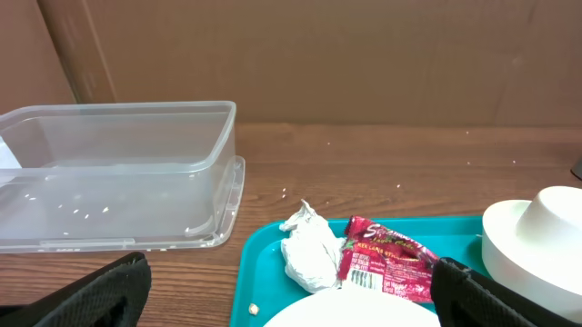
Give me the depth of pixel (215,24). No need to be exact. 53 cm.
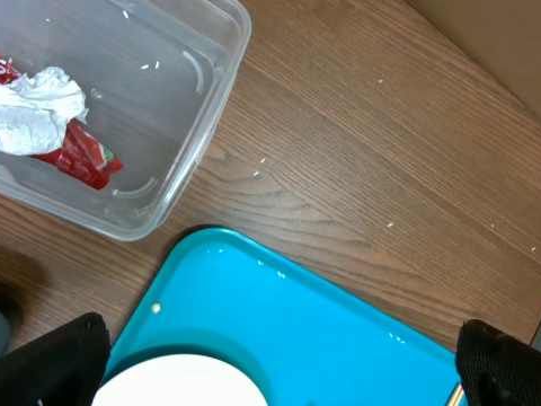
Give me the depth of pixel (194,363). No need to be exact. 35 cm.
